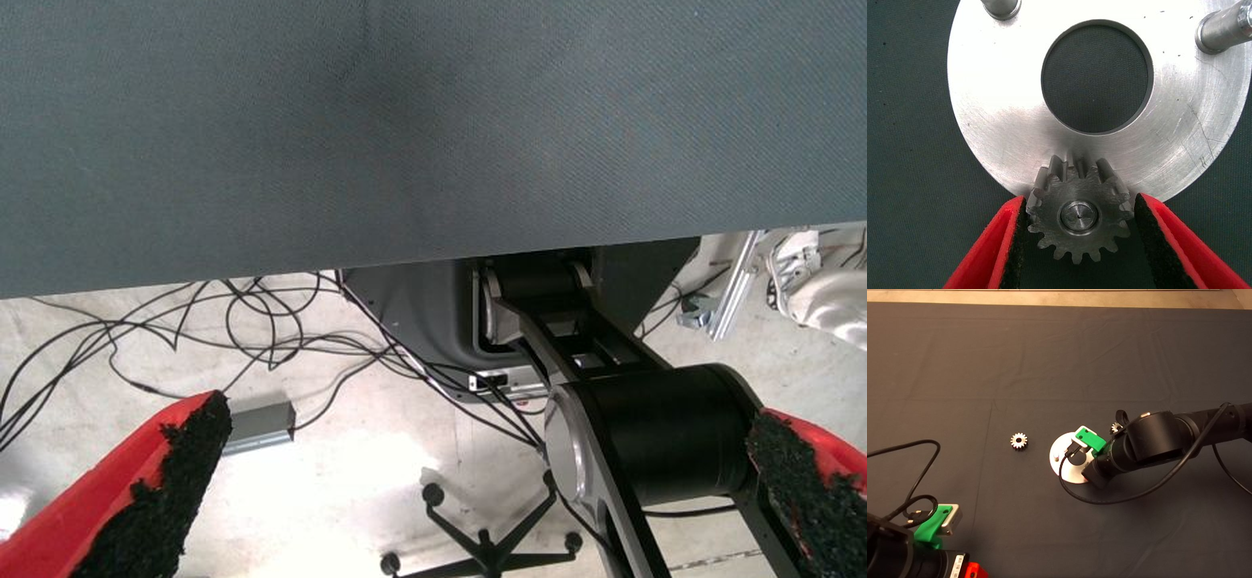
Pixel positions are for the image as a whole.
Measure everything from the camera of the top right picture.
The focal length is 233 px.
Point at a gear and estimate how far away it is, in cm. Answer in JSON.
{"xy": [1079, 217], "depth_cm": 8.7}
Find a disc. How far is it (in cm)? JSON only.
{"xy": [999, 138], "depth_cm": 11.2}
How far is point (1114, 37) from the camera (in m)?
0.107
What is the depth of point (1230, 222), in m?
0.124
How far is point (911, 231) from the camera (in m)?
0.129
